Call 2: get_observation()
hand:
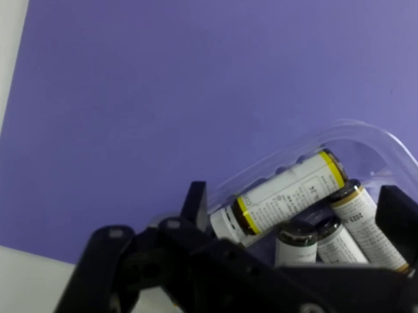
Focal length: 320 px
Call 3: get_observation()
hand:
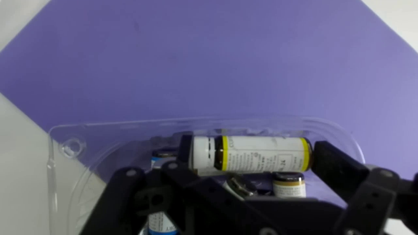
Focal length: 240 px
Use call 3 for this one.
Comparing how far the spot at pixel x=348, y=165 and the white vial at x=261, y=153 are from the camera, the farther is the white vial at x=261, y=153.
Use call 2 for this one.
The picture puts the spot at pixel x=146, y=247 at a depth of 113 mm.
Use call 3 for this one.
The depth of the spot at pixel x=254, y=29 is 208 mm.
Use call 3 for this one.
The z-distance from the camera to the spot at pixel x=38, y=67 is 196 mm.
